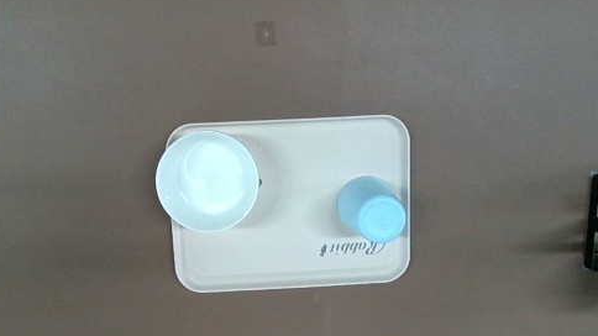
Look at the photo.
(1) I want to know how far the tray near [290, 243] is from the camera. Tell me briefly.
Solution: I'd estimate 62.5 centimetres.
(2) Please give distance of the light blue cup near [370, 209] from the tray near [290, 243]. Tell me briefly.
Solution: Straight line: 13.8 centimetres.
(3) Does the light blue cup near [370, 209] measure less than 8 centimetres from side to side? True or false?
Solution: true
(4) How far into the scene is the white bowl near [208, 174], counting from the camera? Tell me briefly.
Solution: It's about 59.1 centimetres away.
